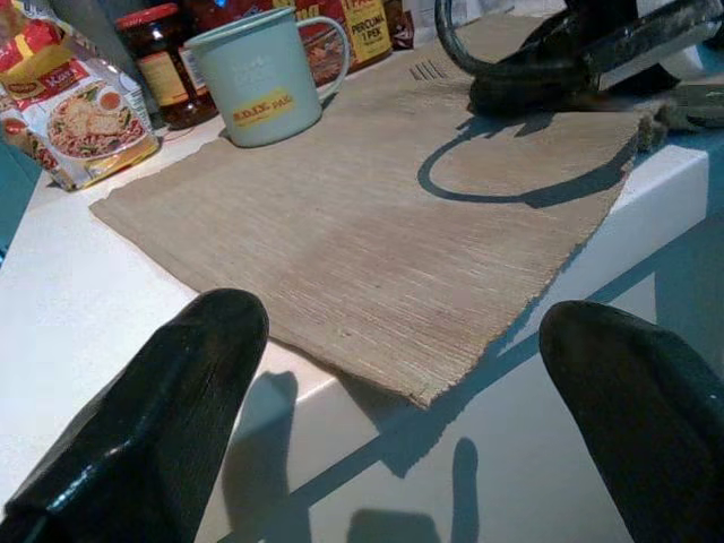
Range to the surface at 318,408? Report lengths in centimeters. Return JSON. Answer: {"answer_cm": 13.4}
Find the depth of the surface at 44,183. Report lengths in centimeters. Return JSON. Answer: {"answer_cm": 44.8}
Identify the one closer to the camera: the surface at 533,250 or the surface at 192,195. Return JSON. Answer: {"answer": "surface at 533,250"}
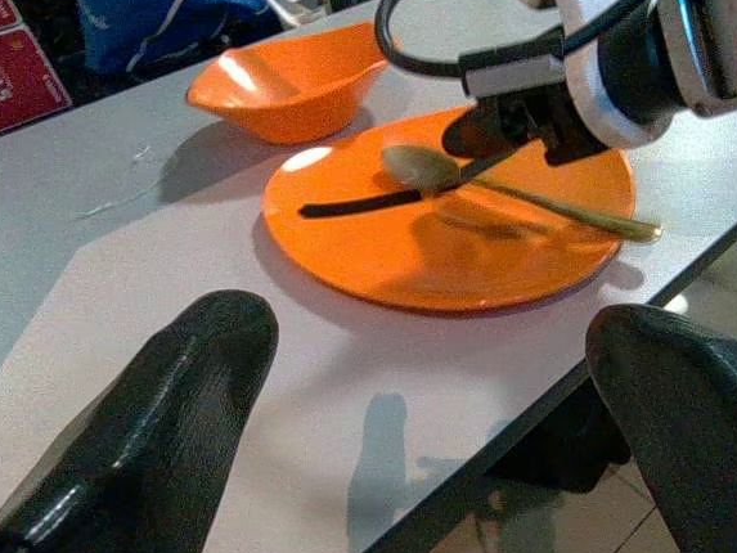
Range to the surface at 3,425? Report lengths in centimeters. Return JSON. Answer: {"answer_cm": 25.8}
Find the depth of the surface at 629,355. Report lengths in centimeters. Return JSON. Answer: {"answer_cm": 8.7}
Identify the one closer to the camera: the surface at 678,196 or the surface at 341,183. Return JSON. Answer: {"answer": "surface at 678,196"}
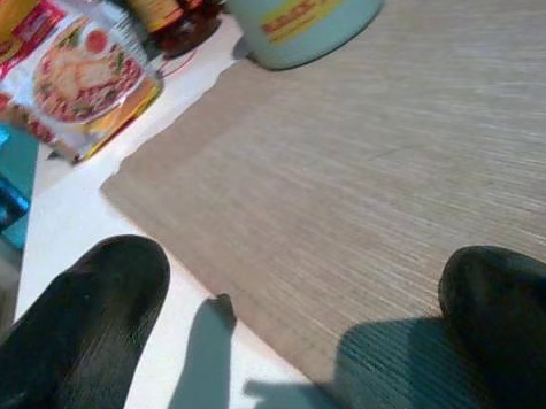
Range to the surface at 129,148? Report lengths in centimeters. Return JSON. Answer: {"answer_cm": 30.0}
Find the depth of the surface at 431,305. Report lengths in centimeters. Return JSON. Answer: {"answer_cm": 10.8}
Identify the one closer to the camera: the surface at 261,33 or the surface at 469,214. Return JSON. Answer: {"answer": "surface at 469,214"}
